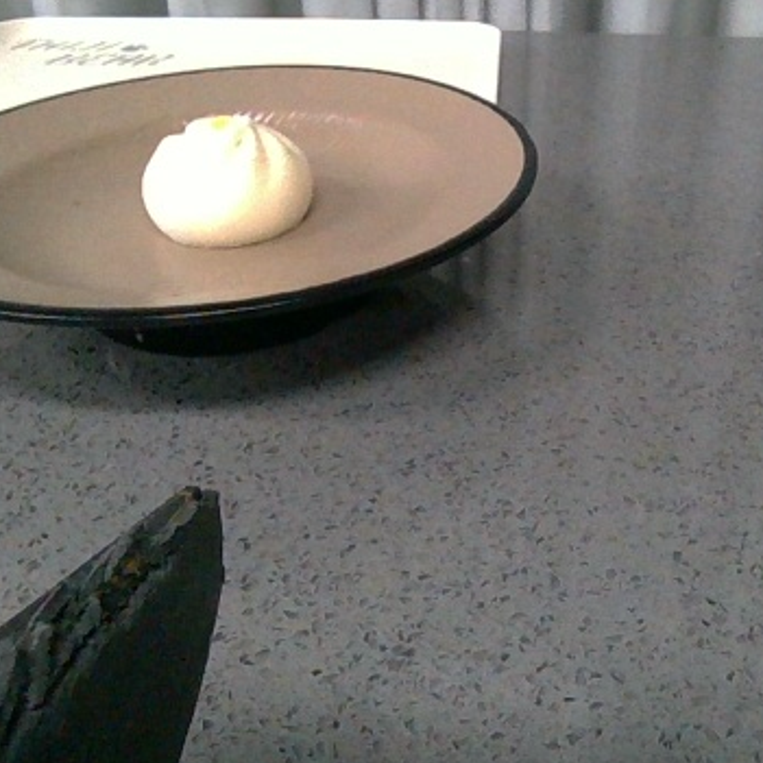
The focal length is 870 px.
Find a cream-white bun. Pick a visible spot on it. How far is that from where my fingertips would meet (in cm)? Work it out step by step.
Where the fingertips would meet: pixel (550, 515), depth ≈ 10.0 cm
Cream-white bun: pixel (227, 184), depth ≈ 28.9 cm
Ahead = object depth - fingertip depth = 28.9 - 10.0 = 18.9 cm
Right of the fingertips ≈ -9.3 cm
Down from the fingertips ≈ -6.8 cm
Total distance = sqrt(ahead^2 + right^2 + down^2) = sqrt(18.9^2 + (-9.3)^2 + (-6.8)^2) = 22.1 cm
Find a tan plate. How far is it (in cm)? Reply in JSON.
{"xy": [14, 216], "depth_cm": 31.1}
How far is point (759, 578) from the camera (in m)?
0.195
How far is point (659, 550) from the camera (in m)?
0.203
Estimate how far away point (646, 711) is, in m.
0.165
